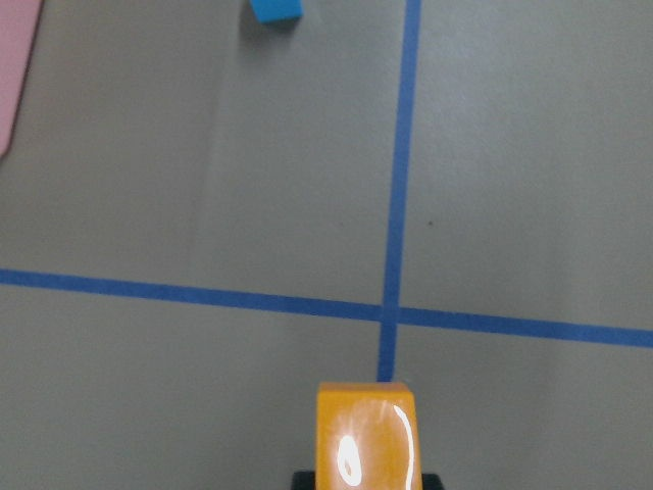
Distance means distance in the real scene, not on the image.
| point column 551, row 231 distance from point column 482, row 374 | 95mm |
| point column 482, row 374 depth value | 274mm |
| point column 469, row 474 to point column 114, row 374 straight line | 219mm |
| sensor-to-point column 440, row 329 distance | 280mm |
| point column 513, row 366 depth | 274mm |
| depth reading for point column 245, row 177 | 302mm |
